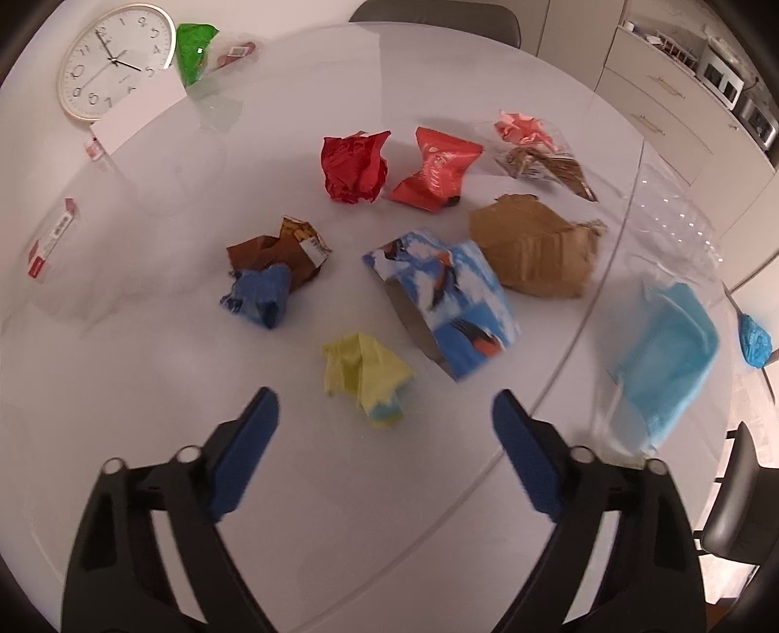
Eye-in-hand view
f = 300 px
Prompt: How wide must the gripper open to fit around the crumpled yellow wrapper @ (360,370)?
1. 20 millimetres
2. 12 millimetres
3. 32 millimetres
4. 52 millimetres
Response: 3

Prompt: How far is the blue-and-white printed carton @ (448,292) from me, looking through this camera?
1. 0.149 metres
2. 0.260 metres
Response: 1

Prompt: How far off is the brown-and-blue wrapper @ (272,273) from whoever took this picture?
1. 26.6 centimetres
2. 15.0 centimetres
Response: 2

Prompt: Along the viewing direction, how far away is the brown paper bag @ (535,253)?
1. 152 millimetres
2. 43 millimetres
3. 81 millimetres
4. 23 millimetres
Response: 1

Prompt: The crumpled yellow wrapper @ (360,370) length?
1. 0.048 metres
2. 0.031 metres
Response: 1

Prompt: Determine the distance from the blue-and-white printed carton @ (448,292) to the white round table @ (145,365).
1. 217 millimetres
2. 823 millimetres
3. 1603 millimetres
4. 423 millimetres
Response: 1

